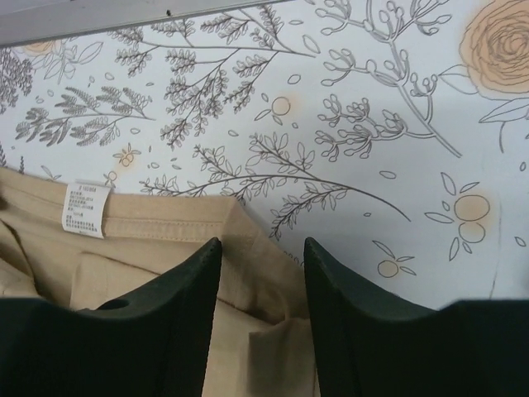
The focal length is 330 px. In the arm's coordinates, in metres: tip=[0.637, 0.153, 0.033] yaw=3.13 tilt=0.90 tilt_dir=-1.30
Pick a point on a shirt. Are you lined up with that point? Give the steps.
Shirt: pixel (150, 249)
Where the gripper would land if lowered straight down: (267, 241)
Error right in the picture: about -0.070 m
Error up in the picture: about -0.008 m
Picture right, in the arm's axes = (cos(yaw), sin(yaw)) = (cos(3.13), sin(3.13)) = (-1.000, 0.012)
Picture up, in the arm's axes = (-sin(yaw), cos(yaw)) = (-0.012, -1.000)
Move = error right * picture right + error up * picture up = -0.070 * (-1.000, 0.012) + (-0.008) * (-0.012, -1.000) = (0.070, 0.007) m
Goal = tip + move = (0.637, 0.153) + (0.070, 0.007) = (0.707, 0.160) m
Length of the move = sqrt(0.070^2 + 0.007^2) = 0.070 m
Lined up (within 0.02 m)? 0.070 >= 0.02, so no
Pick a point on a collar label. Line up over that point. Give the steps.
Collar label: pixel (87, 209)
Where the gripper would land if lowered straight down: (267, 241)
Error right in the picture: about -0.113 m
Error up in the picture: about 0.014 m
Picture right, in the arm's axes = (cos(yaw), sin(yaw)) = (cos(3.13), sin(3.13)) = (-1.000, 0.012)
Picture up, in the arm's axes = (-sin(yaw), cos(yaw)) = (-0.012, -1.000)
Move = error right * picture right + error up * picture up = -0.113 * (-1.000, 0.012) + 0.014 * (-0.012, -1.000) = (0.113, -0.015) m
Goal = tip + move = (0.637, 0.153) + (0.113, -0.015) = (0.750, 0.138) m
Length of the move = sqrt(0.113^2 + (-0.015)^2) = 0.114 m
Lined up before the move (within 0.02 m)? 0.114 >= 0.02, so no
